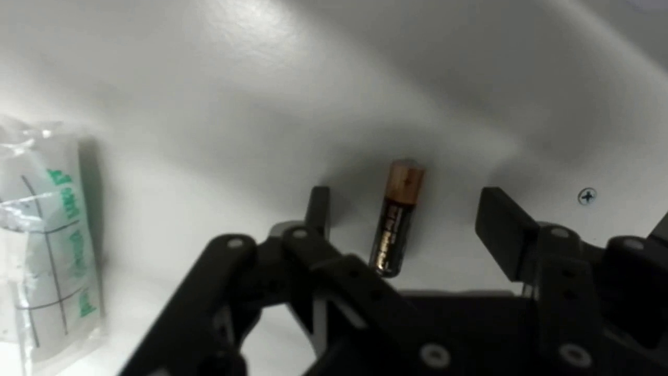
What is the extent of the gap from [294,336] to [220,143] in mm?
97

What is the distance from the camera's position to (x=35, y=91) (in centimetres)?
15.2

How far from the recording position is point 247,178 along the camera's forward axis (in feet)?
0.539

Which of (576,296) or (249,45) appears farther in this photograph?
(249,45)

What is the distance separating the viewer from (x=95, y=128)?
0.513ft

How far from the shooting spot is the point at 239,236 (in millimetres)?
114

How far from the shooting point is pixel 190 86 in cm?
15.4

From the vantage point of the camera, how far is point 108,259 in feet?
0.559

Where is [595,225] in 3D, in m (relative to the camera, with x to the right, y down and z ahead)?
(0.118, 0.016, 0.174)

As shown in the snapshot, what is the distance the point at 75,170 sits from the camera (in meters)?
0.151

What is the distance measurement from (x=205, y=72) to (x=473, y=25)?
0.355ft

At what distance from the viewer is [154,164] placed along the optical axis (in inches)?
6.35

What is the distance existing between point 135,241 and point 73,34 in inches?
3.41

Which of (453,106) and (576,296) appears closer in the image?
(576,296)

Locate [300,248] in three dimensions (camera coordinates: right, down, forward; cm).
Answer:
(-1.0, 1.7, 11.2)

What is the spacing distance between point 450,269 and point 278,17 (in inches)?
5.18

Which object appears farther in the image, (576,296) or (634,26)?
(634,26)

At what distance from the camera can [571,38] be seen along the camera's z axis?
0.506ft

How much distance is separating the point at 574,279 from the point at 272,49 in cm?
12.8

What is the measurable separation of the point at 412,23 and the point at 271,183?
8.7 cm

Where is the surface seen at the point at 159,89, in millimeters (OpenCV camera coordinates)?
(-71, -40, 154)
